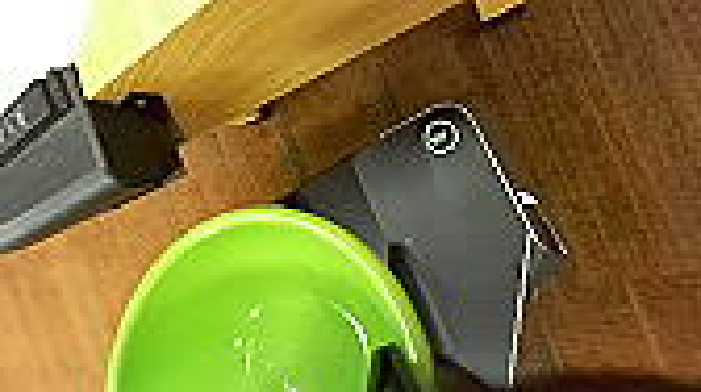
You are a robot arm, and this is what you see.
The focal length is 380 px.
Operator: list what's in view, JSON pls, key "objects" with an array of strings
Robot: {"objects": ["green bowl", "dark grey flat object with a round ringed hole", "black plastic object with light lettering", "light wooden furniture piece", "brown wood-look surface"]}
Operator: Which is closest to the camera between the spot at (x=436, y=47) and the spot at (x=210, y=294)?
Robot: spot at (x=210, y=294)
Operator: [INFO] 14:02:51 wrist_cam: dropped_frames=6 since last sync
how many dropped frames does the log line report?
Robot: 6 frames
Operator: Can you tell if the green bowl at (x=260, y=314) is more than 8.3 cm away from the camera?
Robot: yes
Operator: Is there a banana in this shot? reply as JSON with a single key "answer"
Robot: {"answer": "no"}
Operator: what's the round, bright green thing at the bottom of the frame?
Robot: It looks like a green plastic bowl.
